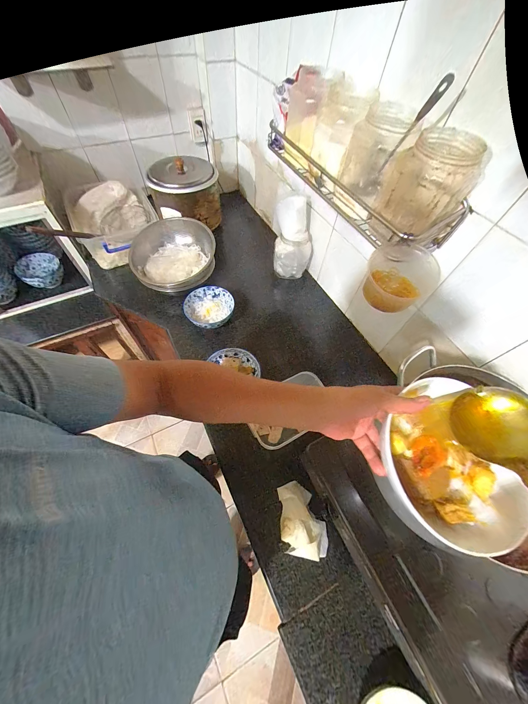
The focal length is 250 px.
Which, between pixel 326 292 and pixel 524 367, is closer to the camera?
pixel 524 367

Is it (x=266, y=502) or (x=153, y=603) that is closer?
(x=153, y=603)

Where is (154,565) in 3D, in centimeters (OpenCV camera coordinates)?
(-9.8, 19.0, 22.3)

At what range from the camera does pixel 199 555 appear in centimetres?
29.0

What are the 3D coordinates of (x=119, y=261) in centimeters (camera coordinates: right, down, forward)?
(-58.9, -37.1, 102.1)

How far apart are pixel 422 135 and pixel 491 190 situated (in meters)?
0.164

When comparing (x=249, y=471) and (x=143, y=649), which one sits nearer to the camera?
(x=143, y=649)

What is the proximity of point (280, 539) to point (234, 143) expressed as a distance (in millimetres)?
1456

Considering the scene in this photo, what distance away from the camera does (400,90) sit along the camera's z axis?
507mm

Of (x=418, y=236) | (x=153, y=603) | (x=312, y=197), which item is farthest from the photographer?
(x=312, y=197)

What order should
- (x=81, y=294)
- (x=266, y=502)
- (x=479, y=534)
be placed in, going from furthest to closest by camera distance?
1. (x=81, y=294)
2. (x=266, y=502)
3. (x=479, y=534)

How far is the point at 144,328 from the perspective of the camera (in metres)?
1.063

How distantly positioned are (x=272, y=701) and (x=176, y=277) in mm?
1580

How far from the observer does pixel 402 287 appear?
20.70 inches

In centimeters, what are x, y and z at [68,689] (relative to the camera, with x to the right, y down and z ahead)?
(-10.7, 18.6, 13.7)

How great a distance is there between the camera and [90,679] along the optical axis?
0.484ft

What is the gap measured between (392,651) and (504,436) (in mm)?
564

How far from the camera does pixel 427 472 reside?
315mm

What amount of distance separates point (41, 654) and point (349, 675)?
0.676 metres

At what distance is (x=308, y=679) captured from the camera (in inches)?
19.50

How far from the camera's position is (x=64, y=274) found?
116.4cm

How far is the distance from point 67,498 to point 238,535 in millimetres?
1109

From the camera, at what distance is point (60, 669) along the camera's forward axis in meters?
0.138
